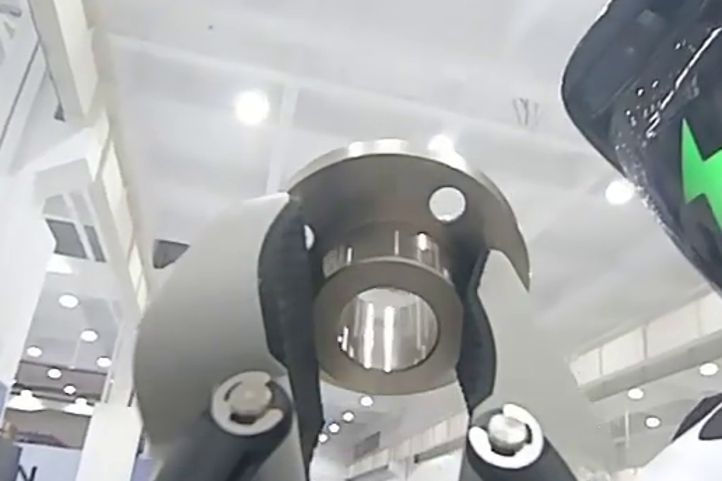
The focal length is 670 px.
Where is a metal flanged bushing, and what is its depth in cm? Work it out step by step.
Location: (402, 223)
Edges: (394, 139), (436, 388)
Size in the image = sqrt((436 - 394)^2 + (388 - 139)^2) = 253 px
True size: about 5.1 cm
Depth = focal length * true size / size in the image = 670 * 5.1 / 253 = 13.5 cm
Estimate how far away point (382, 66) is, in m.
5.854
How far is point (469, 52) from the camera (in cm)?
568.6
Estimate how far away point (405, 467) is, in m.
8.332
